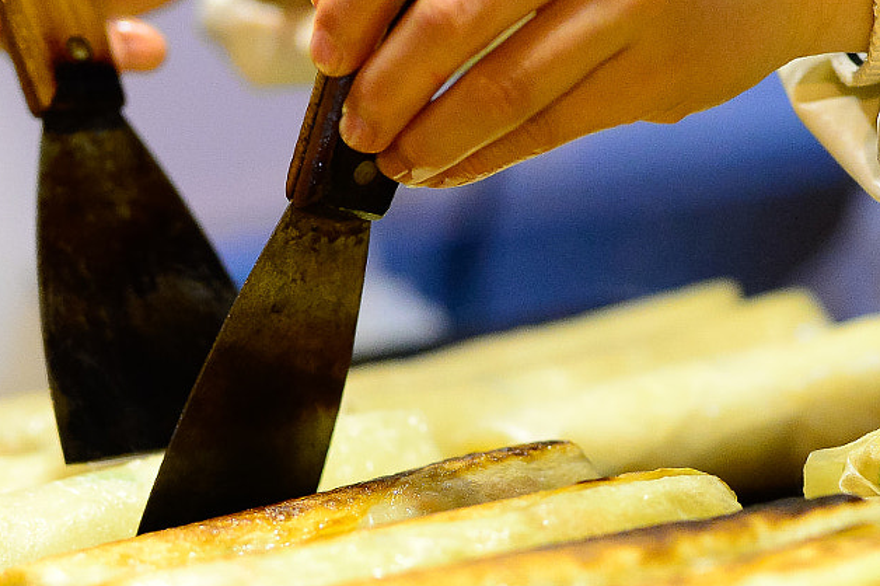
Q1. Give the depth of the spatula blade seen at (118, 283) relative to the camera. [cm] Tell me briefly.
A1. Roughly 58.1 centimeters from the viewpoint.

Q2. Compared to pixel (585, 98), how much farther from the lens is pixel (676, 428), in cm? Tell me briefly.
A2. Close to 13.8 centimeters.

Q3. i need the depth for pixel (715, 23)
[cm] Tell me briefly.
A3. Approximately 52.3 centimeters.

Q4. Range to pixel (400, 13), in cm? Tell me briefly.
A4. 50.0 centimeters, roughly.

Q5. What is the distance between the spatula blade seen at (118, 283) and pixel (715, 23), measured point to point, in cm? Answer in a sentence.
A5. I'd say 16.2 centimeters.

